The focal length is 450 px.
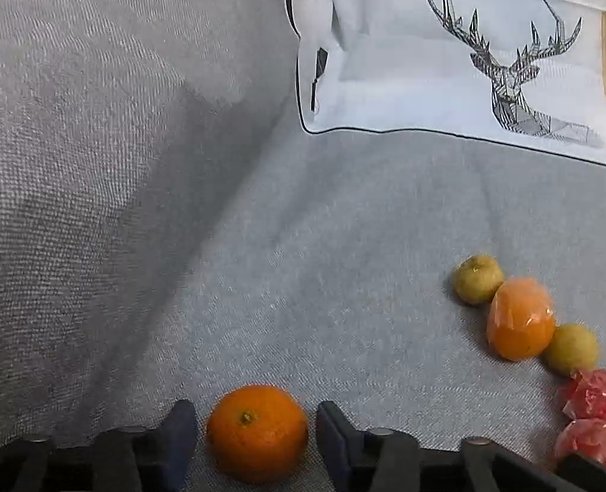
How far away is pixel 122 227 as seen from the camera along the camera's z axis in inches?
4.59

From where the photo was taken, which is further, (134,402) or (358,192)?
(358,192)

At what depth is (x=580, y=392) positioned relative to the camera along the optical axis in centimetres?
16.1

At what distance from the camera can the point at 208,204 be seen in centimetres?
19.8

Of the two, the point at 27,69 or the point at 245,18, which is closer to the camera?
the point at 27,69

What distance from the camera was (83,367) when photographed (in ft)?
0.354

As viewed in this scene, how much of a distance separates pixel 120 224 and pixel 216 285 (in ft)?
0.358

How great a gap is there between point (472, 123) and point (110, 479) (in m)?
0.412

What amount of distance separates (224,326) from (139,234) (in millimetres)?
94

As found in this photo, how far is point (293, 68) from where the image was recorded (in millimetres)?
318

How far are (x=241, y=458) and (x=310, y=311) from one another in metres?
0.108

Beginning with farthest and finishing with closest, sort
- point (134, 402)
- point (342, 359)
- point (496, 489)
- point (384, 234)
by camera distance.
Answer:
point (384, 234), point (342, 359), point (134, 402), point (496, 489)

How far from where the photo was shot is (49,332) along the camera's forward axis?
0.301 feet

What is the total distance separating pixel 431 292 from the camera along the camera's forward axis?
234 mm

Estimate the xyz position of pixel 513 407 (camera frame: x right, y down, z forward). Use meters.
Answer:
(0.100, 0.071, 0.179)

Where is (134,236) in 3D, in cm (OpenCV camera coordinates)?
(-4.9, -0.3, 12.4)

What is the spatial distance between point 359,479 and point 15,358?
0.085 m

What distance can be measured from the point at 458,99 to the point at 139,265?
15.36 inches

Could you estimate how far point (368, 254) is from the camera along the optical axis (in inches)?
10.19

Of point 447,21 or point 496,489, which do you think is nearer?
point 496,489

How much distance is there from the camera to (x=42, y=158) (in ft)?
0.301

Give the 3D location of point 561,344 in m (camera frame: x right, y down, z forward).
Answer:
(0.127, 0.043, 0.186)

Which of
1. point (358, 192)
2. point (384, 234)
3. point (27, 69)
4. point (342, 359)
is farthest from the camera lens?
point (358, 192)
